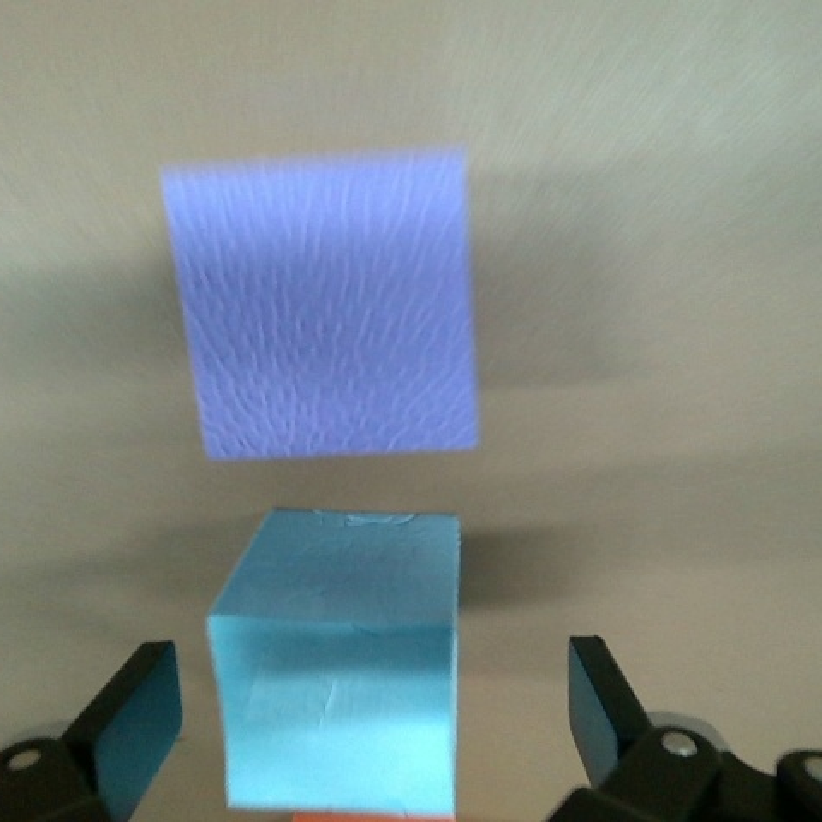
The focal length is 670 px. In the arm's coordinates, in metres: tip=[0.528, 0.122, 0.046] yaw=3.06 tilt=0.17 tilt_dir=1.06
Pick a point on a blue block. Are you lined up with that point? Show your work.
Blue block: at (333, 620)
Where the gripper would land: (375, 654)
Error right in the picture ≈ -0.008 m
Error up in the picture ≈ 0.015 m
Picture right, in the arm's axes = (cos(yaw), sin(yaw)) = (cos(3.06), sin(3.06)) = (-0.997, 0.082)
Picture up, in the arm's axes = (-sin(yaw), cos(yaw)) = (-0.082, -0.997)
Move = error right × picture right + error up × picture up = -0.008 × (-0.997, 0.082) + 0.015 × (-0.082, -0.997) = (0.007, -0.016) m
Goal = tip + move = (0.528, 0.122) + (0.007, -0.016) = (0.535, 0.106) m
Length of the move = √(0.007² + (-0.016)²) = 0.017 m
Lined up (within 0.02 m)? 0.017 < 0.02, so yes
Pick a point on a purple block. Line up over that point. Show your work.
Purple block: at (324, 286)
Where the gripper would land: (375, 654)
Error right in the picture ≈ -0.020 m
Error up in the picture ≈ 0.085 m
Picture right, in the arm's axes = (cos(yaw), sin(yaw)) = (cos(3.06), sin(3.06)) = (-0.997, 0.082)
Picture up, in the arm's axes = (-sin(yaw), cos(yaw)) = (-0.082, -0.997)
Move = error right × picture right + error up × picture up = -0.020 × (-0.997, 0.082) + 0.085 × (-0.082, -0.997) = (0.013, -0.086) m
Goal = tip + move = (0.528, 0.122) + (0.013, -0.086) = (0.541, 0.036) m
Length of the move = √(0.013² + (-0.086)²) = 0.087 m
Lined up before the move (within 0.02 m)? 0.087 ≥ 0.02, so no
